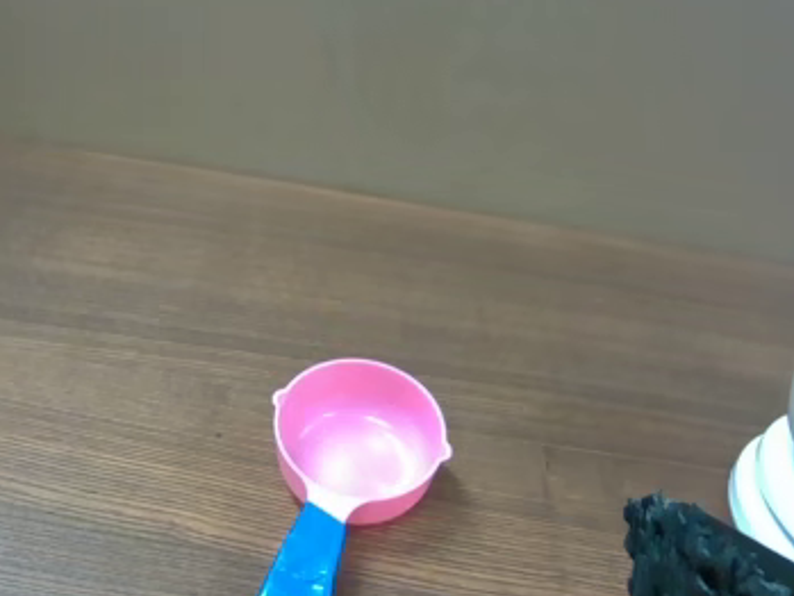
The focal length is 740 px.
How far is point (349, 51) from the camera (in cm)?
58.0
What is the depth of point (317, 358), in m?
0.41
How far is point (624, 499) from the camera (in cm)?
34.5
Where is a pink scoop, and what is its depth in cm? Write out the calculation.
Location: (362, 444)
Endpoints: (345, 360), (377, 521)
Size in pixels = sqrt((377 - 345)^2 + (521 - 360)^2) = 164 px
True size: about 7.8 cm
Depth = focal length * true size / size in pixels = 740 * 7.8 / 164 = 35.2 cm
